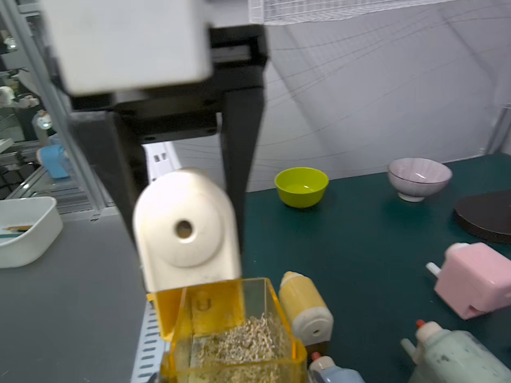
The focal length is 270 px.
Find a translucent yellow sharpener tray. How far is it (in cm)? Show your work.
Pixel: (212, 374)
Edges: (160, 371), (305, 356)
Size in pixels = sqrt((305 - 160)^2 + (371 - 356)^2) = 146 px
Real size ≈ 4.7 cm
Depth = focal length * real size / size in pixels = 270 * 4.7 / 146 = 8.7 cm
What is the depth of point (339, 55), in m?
0.56
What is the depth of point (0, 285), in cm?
51.0
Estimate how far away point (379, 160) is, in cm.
68.6
